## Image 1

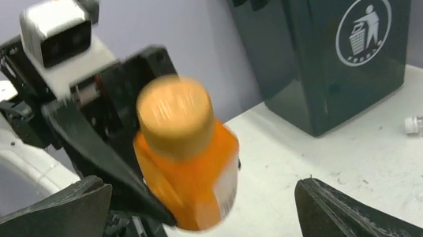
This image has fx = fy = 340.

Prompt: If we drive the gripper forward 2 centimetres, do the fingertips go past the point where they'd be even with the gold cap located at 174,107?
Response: no

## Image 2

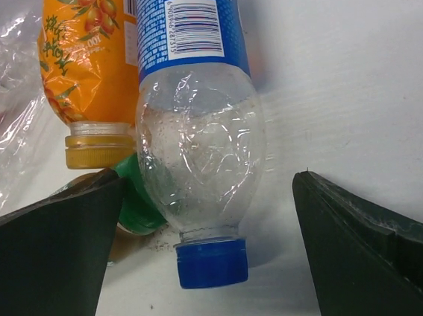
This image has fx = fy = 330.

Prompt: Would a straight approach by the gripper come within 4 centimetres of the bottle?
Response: yes

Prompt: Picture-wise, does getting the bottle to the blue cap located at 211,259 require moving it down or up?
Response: down

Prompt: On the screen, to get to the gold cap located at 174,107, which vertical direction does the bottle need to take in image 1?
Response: up

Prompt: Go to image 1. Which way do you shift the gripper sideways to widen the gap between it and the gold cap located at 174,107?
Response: right

